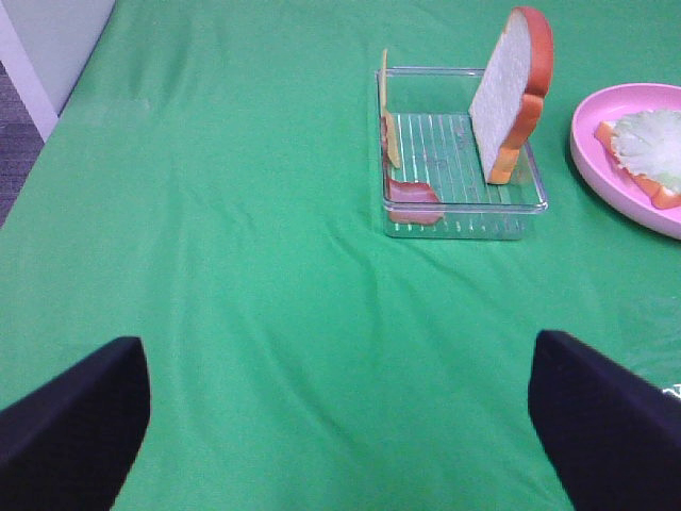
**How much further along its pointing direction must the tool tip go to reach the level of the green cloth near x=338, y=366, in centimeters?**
22.2 cm ahead.

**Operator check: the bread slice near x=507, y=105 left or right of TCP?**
Going by the photo, right.

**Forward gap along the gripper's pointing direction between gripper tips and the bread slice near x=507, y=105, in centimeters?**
36.8 cm in the pointing direction.

